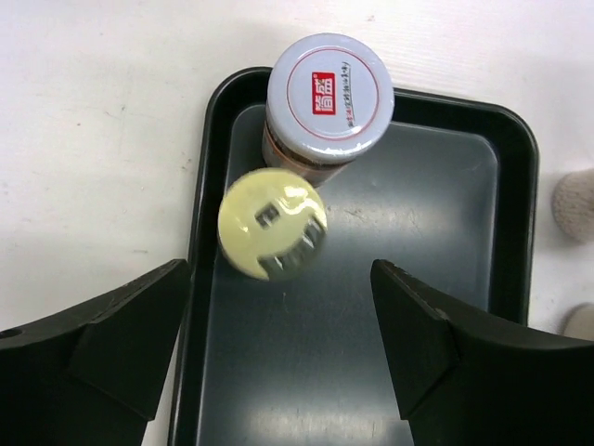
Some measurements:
Fingertips to the yellow-capped bottle, what's the distance?
My estimate: 19 millimeters.
Still short of the grey-capped jar after the jaws advance 30 millimeters straight ahead?
Yep
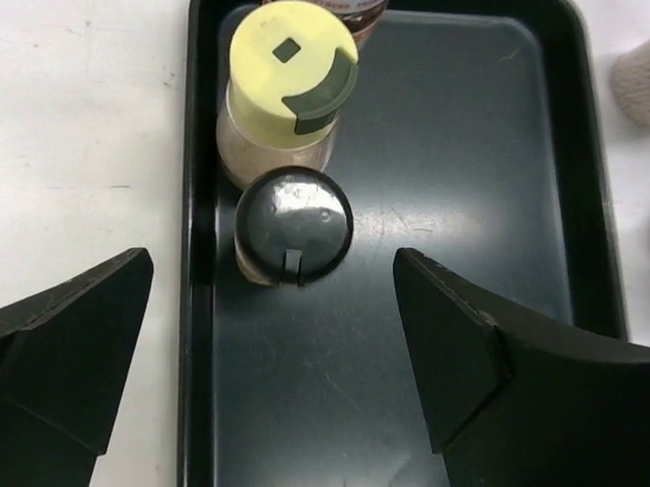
Fingertips to the black tray at (508, 154), what's the distance?
My estimate: 206 millimeters.
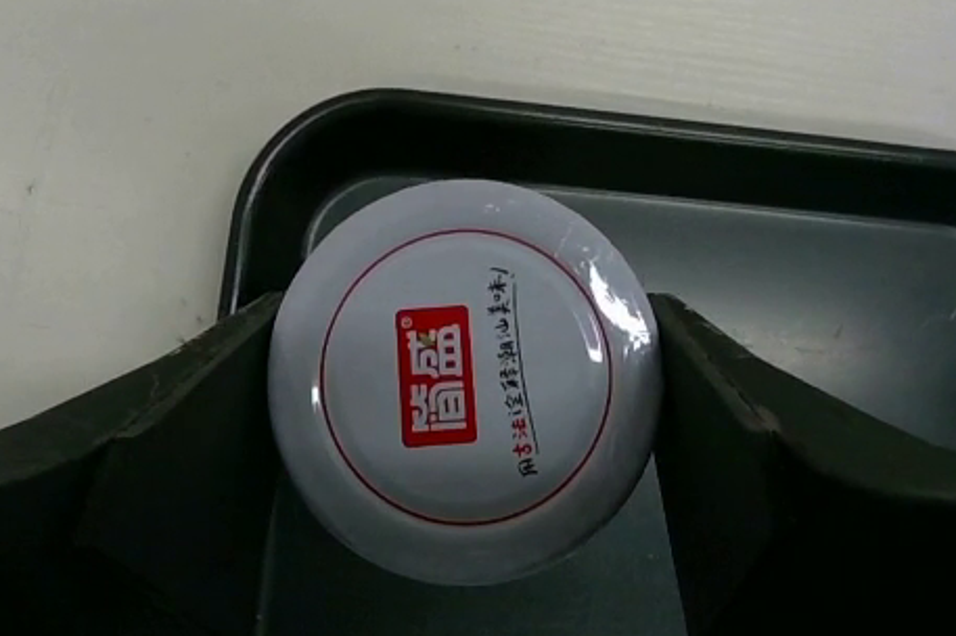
Fingertips to the white-capped jar, what's the distance?
My estimate: 37 millimeters.
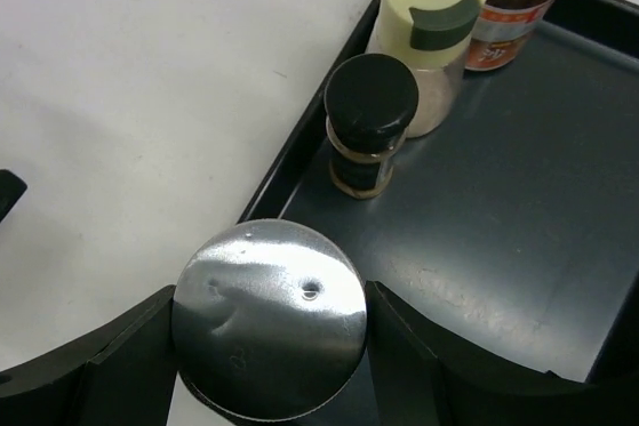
Fingertips to the yellow-capped jar at (430, 15), what's the distance?
My estimate: 143 millimeters.
